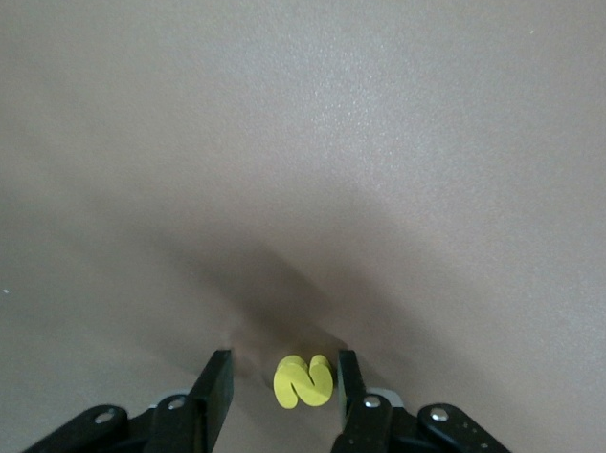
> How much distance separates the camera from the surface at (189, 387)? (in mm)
162 mm
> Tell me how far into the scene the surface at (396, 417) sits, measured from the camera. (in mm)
113 mm
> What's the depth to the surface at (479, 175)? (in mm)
145 mm
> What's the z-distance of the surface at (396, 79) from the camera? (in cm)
14.3 cm
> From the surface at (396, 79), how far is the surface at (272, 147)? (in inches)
2.2 in
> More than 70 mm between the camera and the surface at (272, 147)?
Yes
